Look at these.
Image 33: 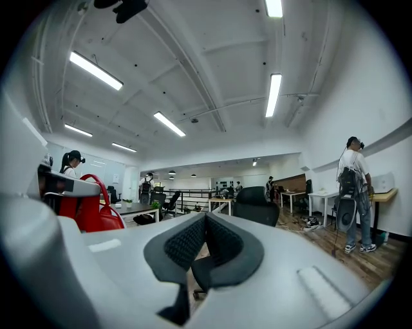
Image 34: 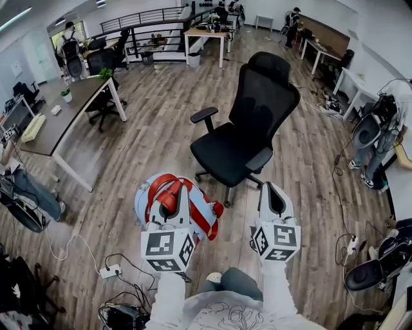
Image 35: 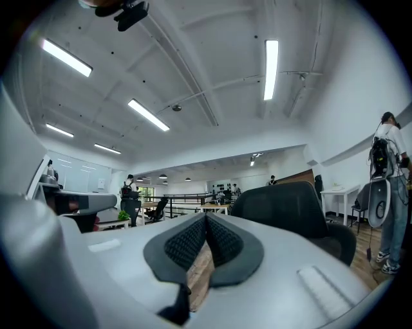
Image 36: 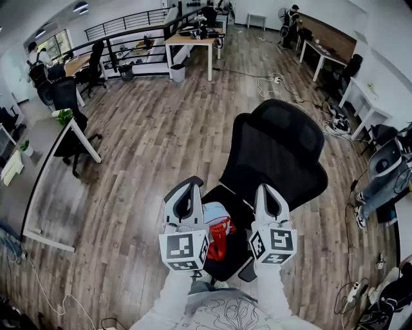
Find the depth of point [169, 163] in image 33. 4.80 metres
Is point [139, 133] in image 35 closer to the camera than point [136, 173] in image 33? yes
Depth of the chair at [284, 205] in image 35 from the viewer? 0.25 metres
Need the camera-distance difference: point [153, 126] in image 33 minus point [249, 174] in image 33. -1.23 metres
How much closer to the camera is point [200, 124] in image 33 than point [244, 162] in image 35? 1.05 metres
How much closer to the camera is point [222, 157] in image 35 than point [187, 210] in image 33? 0.56 metres
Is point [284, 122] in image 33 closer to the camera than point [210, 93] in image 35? no
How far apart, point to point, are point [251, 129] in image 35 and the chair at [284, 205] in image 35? 3.28 metres
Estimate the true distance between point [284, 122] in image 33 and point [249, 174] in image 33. 3.04 metres
